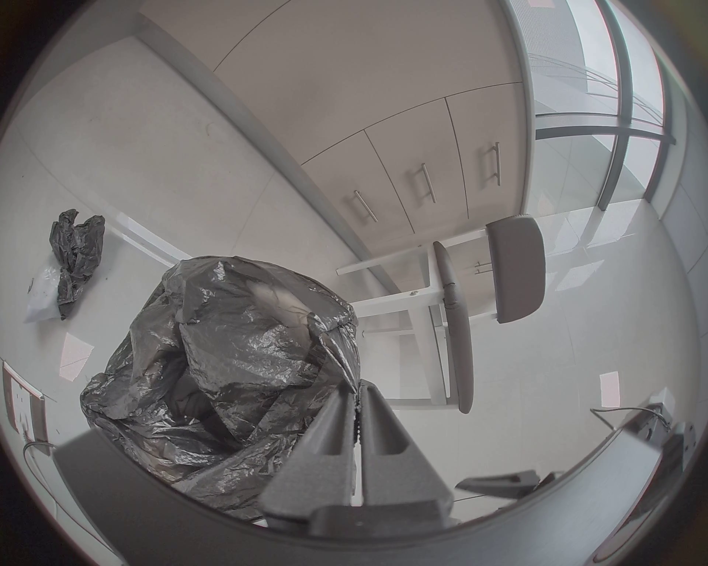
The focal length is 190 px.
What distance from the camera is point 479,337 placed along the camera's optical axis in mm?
1128

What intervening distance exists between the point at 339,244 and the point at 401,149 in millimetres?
501

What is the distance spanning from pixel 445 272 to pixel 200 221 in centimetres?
52.9

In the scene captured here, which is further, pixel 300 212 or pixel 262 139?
pixel 300 212

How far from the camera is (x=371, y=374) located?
35.80 inches

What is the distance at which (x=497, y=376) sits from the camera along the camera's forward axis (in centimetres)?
93.4

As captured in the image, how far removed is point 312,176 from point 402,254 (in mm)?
403

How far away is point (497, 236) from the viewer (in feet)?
1.696

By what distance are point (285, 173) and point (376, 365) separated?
988mm

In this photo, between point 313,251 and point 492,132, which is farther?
point 313,251

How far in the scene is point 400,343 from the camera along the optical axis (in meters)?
1.381

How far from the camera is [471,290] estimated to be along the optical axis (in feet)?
3.682

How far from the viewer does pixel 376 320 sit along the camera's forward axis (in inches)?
42.95

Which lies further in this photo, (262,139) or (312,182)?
(312,182)

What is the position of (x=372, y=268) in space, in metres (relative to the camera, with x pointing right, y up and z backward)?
(0.112, 0.087, -1.097)

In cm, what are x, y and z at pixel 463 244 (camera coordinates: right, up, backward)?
(49.5, 17.6, -78.0)

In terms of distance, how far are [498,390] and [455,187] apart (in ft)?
3.828

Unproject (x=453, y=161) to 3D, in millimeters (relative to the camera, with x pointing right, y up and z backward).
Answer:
(294, 360, -463)

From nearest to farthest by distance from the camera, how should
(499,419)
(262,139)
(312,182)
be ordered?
(262,139) → (312,182) → (499,419)

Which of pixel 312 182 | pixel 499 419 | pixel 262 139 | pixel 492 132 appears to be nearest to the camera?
pixel 492 132

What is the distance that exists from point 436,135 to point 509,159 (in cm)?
25.2

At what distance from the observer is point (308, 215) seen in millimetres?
704

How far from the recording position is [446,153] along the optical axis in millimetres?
446
